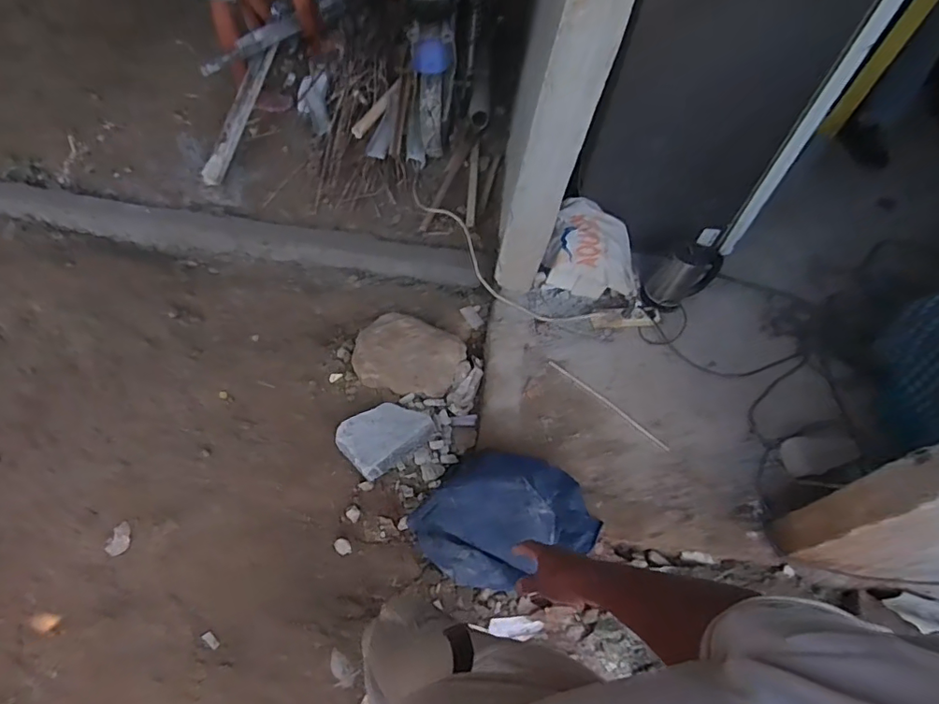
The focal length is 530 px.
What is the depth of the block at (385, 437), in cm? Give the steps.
Opposite edges: (350, 464), (425, 413)
Physical span ≈ 26.9 cm
Span in the image = √((425 - 350)² + (464 - 413)²) = 91 px
Depth = focal length · physical span / span in the image = 530 · 26.9 / 91 = 156.7 cm
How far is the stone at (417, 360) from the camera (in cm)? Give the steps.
Opposite edges: (351, 355), (467, 355)
Physical span ≈ 37.1 cm
Span in the image = 467 - 351 = 116 px
Depth = focal length · physical span / span in the image = 530 · 37.1 / 116 = 169.5 cm
